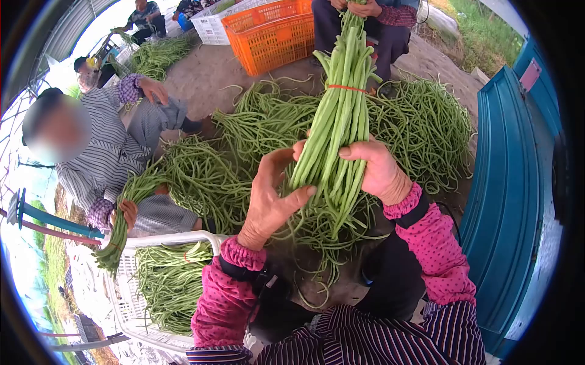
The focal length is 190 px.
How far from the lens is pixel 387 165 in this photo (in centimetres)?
21.2

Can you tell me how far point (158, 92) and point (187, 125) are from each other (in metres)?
0.360

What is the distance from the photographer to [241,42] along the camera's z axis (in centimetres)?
75.7

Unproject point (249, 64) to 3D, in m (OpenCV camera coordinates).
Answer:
(-0.182, -0.639, 0.902)

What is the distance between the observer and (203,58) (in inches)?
47.31

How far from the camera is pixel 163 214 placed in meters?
0.536

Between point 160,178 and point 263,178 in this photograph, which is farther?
point 160,178

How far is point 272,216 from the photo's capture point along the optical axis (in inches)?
9.48

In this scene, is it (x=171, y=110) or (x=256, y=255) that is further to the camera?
(x=171, y=110)

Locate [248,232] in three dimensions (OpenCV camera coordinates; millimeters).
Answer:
(-46, 76, 253)

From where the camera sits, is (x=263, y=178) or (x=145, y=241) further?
(x=145, y=241)

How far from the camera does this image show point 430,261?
0.205 metres

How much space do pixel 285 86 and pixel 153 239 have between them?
3.153 feet

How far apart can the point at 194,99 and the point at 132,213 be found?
37.56 inches

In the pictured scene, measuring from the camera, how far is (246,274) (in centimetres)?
25.4

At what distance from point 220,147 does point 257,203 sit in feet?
2.326

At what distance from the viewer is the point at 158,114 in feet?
2.075

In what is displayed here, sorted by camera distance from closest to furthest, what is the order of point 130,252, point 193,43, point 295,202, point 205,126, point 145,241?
point 295,202, point 145,241, point 130,252, point 205,126, point 193,43

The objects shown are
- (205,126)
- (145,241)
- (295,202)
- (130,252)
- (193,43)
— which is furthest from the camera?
(193,43)

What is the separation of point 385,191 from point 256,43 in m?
0.952

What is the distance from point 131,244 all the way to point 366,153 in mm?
844

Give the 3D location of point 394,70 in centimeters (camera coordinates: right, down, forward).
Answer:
(70.5, -67.0, 86.7)

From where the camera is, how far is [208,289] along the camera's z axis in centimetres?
25.0
